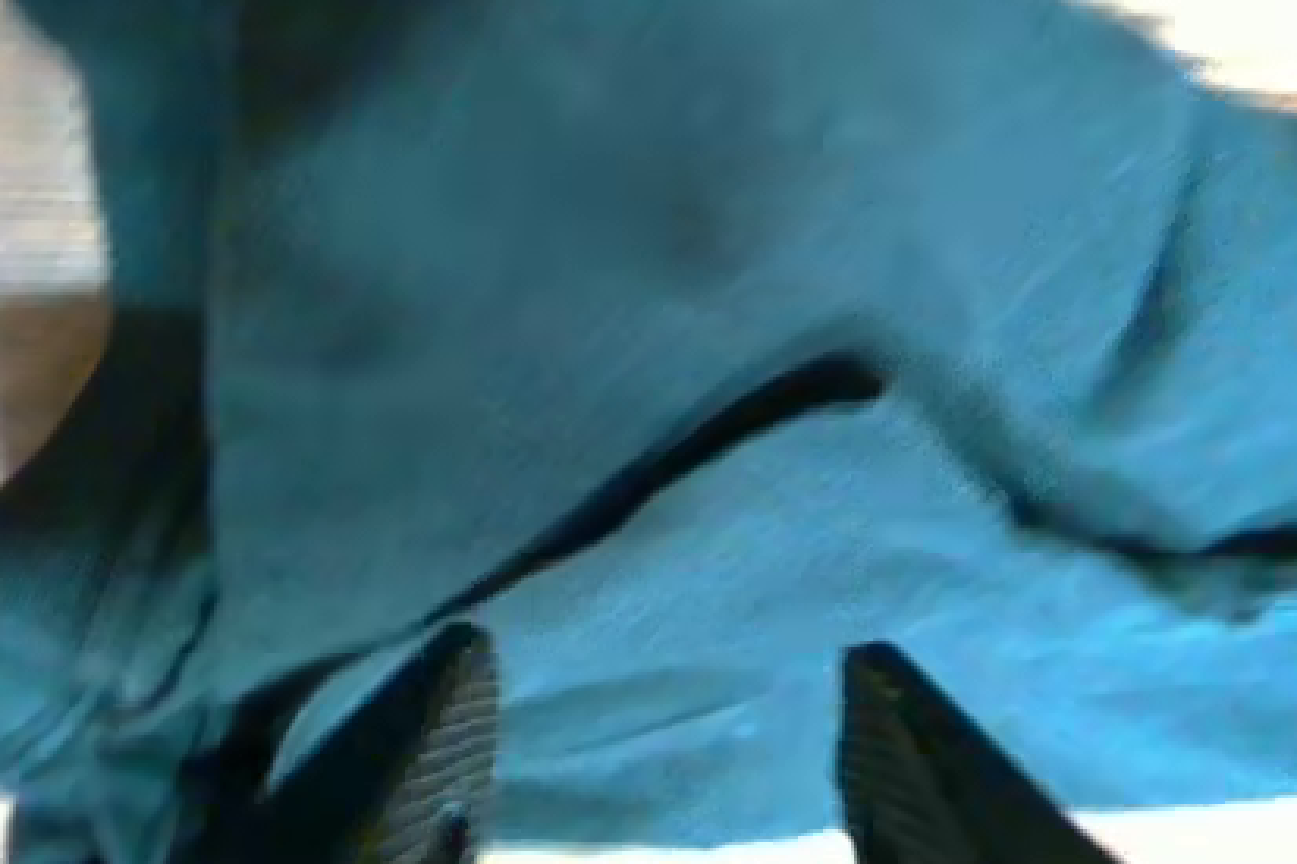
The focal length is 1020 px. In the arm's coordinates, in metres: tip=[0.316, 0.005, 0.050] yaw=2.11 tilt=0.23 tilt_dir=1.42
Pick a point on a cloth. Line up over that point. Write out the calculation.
Cloth: at (745, 315)
Going straight down, the gripper lands at: (613, 414)
Error right in the image ≈ 0.018 m
Error up in the image ≈ 0.010 m
Image right, in the arm's axes = (cos(yaw), sin(yaw)) = (cos(2.11), sin(2.11)) = (-0.513, 0.858)
Image up, in the arm's axes = (-sin(yaw), cos(yaw)) = (-0.858, -0.513)
Move = error right × image right + error up × image up = 0.018 × (-0.513, 0.858) + 0.010 × (-0.858, -0.513) = (-0.018, 0.010) m
Goal = tip + move = (0.316, 0.005) + (-0.018, 0.010) = (0.298, 0.015) m
Length of the move = √((-0.018)² + 0.010²) = 0.021 m
Lined up already (within 0.02 m)? 0.021 ≥ 0.02, so no
